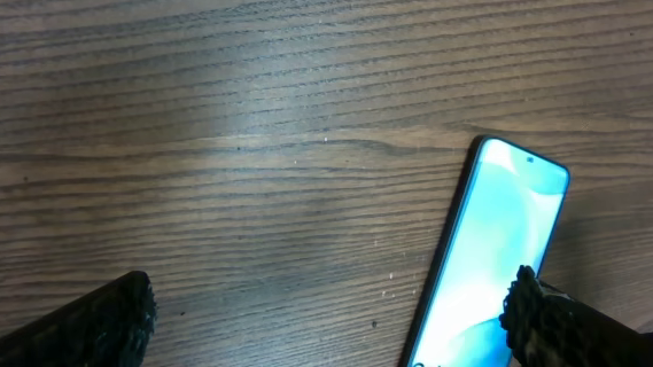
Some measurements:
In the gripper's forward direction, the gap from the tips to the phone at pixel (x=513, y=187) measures 125 mm.
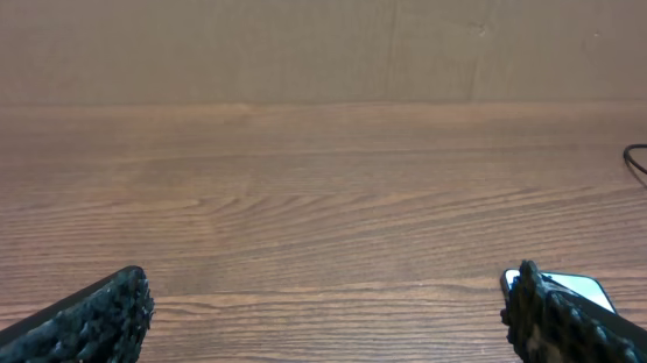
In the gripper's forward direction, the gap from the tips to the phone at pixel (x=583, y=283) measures 152 mm.
